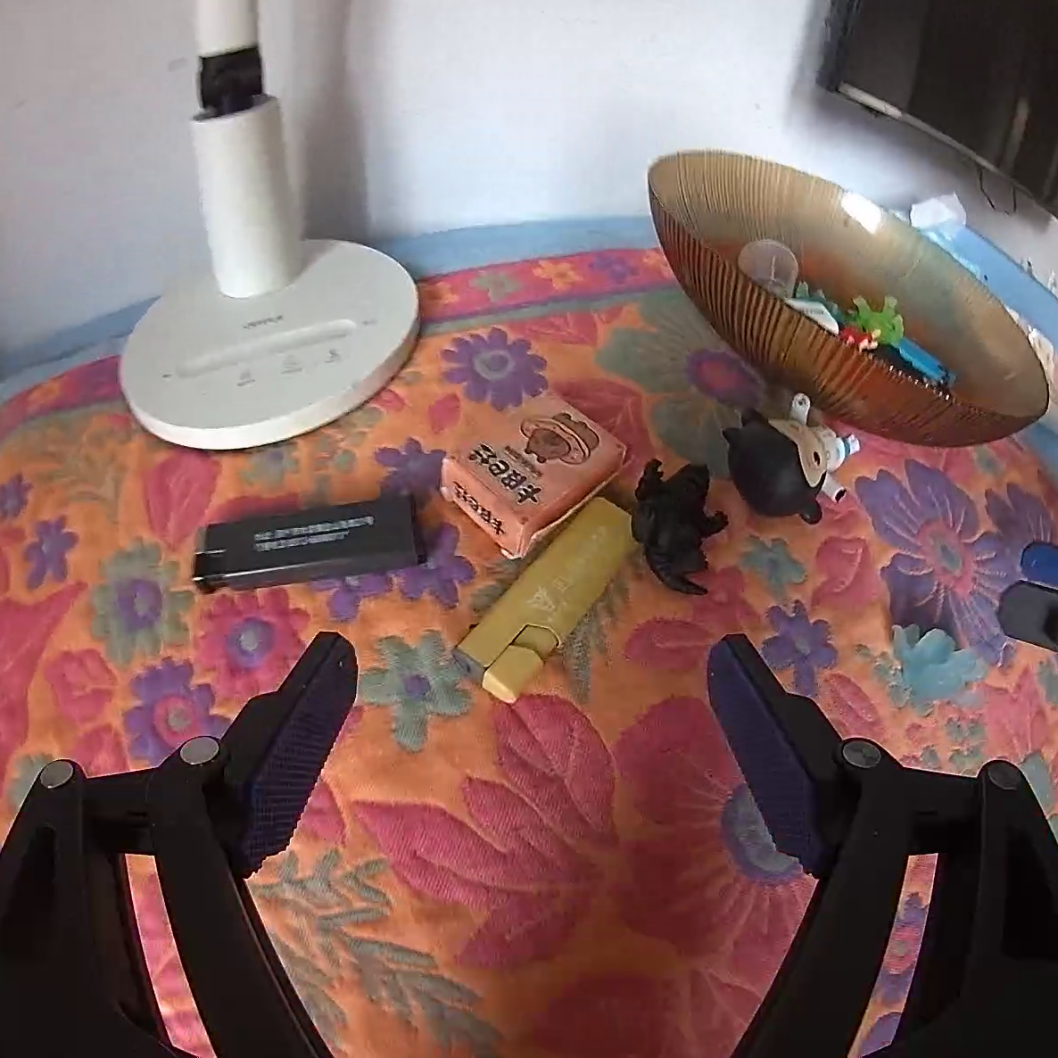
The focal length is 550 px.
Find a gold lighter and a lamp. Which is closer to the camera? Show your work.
Gold lighter: pixel (575, 568), depth ≈ 17.3 cm
Lamp: pixel (258, 355), depth ≈ 21.9 cm
Compare the depths: 17.3 < 21.9
Closer to the camera: gold lighter
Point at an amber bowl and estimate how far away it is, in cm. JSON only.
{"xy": [714, 202], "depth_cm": 31.9}
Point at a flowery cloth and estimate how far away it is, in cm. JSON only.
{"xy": [560, 871], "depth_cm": 12.5}
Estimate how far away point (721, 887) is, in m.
0.12
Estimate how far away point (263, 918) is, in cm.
10.4
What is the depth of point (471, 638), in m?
0.15
